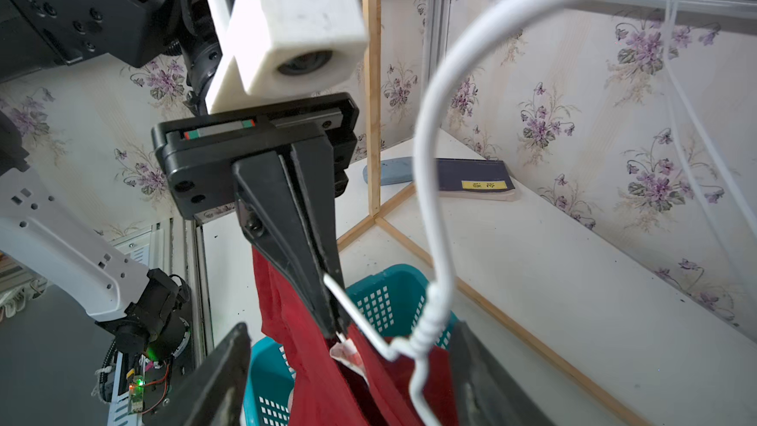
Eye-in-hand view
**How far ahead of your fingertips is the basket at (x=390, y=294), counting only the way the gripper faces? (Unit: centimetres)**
~24.9 cm

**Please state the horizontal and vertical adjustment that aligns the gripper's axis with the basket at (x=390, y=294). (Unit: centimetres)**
6.4 cm to the right, then 25.6 cm down

